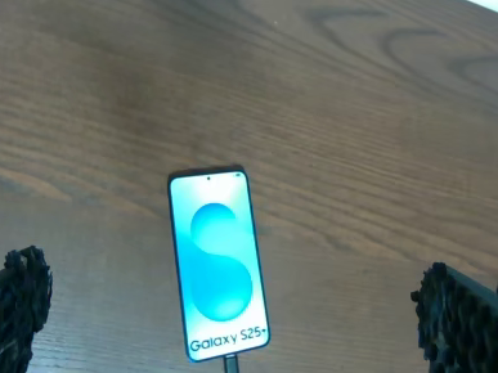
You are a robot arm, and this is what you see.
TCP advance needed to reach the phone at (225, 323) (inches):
7
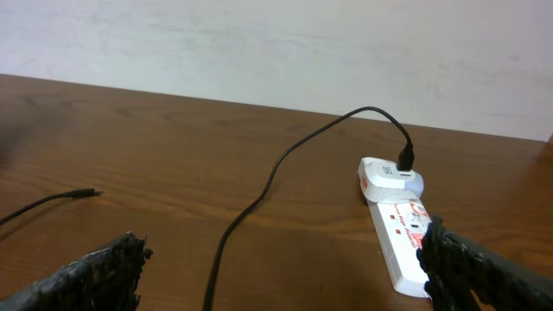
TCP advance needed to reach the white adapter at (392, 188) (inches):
8
